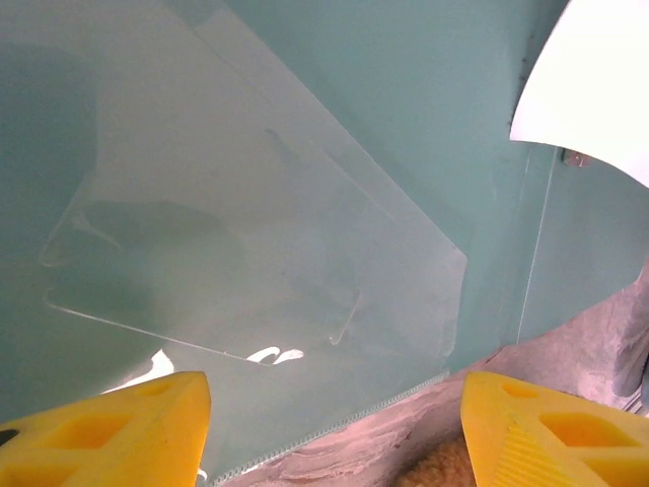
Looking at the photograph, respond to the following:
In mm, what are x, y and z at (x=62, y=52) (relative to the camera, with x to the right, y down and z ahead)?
(-53, -38, 78)

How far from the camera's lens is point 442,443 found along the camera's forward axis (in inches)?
8.39

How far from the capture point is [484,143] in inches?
6.71

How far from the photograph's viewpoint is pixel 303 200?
0.12 meters

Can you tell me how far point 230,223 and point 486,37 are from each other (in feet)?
0.41

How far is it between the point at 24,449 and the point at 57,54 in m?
0.07

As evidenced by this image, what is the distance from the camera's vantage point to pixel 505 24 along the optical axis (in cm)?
15.8

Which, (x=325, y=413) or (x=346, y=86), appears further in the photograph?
(x=325, y=413)

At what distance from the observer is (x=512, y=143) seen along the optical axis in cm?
18.3

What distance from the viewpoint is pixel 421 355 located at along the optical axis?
185 mm

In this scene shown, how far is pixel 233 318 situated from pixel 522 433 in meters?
0.08

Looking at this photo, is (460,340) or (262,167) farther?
(460,340)

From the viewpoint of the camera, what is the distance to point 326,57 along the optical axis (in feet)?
0.37

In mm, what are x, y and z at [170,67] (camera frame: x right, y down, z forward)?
(-36, -41, 91)

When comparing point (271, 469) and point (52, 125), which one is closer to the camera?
point (52, 125)

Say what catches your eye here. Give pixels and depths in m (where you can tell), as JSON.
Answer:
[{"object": "metal clip", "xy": [578, 157]}, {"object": "white sheet", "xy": [598, 81]}, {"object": "clear pocket", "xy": [264, 254]}, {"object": "folder", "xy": [406, 122], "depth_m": 0.139}, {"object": "marble table", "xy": [568, 355], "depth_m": 0.314}]

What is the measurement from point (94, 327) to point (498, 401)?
92 millimetres

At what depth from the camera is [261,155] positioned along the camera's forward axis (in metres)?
0.11
